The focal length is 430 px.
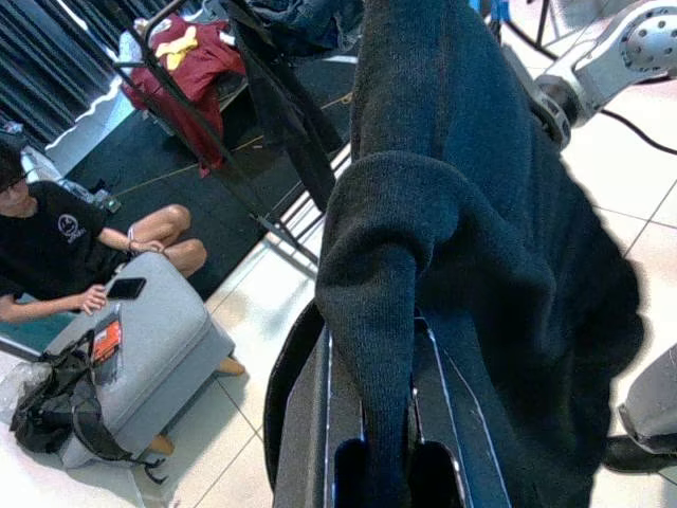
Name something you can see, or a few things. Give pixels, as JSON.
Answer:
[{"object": "clothes rack", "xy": [175, 89]}]

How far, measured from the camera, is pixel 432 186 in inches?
3.24

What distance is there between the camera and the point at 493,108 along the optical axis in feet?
0.377

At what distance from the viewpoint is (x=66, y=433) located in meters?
1.031

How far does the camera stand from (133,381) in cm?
106.3

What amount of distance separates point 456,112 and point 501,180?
0.077 ft

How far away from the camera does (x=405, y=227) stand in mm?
76

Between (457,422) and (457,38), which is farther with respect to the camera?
(457,38)

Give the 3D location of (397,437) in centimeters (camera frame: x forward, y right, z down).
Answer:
(6.6, 0.9, 2.8)

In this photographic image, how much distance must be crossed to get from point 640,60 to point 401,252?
0.366 meters

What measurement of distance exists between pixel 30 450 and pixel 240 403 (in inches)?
19.58

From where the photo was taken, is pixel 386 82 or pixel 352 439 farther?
pixel 386 82

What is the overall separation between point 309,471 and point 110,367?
1218 mm

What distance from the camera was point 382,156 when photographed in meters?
0.084

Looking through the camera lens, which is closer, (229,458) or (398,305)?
(398,305)

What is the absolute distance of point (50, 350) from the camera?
1253mm

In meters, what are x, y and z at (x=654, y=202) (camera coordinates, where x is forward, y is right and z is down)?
(1.104, 0.807, -0.128)

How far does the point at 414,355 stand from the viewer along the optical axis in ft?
0.244
